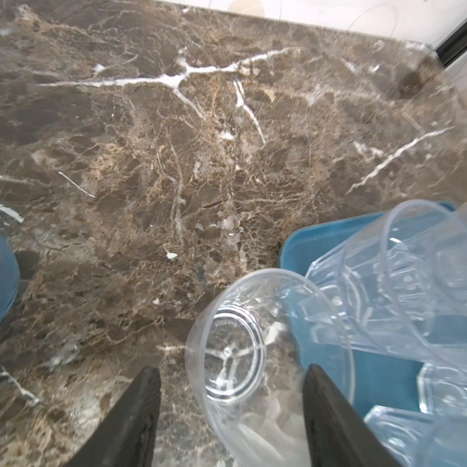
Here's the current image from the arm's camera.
Starting from the centre of the picture, which direction leads away from the blue tray at (385, 375), left or right?
(a) left
(b) right
(a)
Is it false that the blue tray at (385, 375) sits right of the photo's centre?
(a) no
(b) yes
(a)
